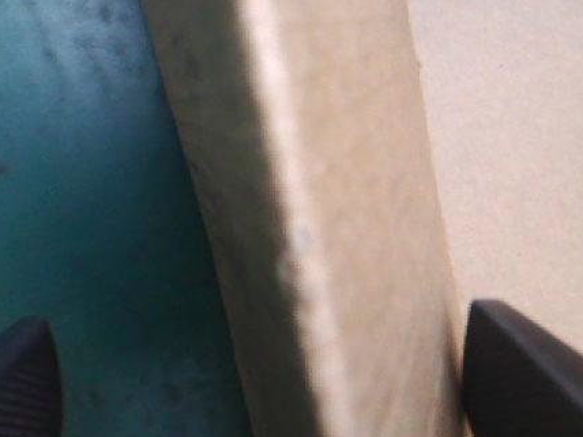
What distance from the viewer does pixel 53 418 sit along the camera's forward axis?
11.5cm

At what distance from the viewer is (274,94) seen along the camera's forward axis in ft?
0.235

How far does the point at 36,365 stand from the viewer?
10.6 cm

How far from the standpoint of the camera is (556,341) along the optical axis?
10.4 cm

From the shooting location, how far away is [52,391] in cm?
11.4

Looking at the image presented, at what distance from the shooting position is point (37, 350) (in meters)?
0.106

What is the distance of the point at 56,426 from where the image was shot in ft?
0.382

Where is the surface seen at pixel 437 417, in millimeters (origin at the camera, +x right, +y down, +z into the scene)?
(23, 31, 108)

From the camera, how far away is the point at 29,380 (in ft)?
0.338

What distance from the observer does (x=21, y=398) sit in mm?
100
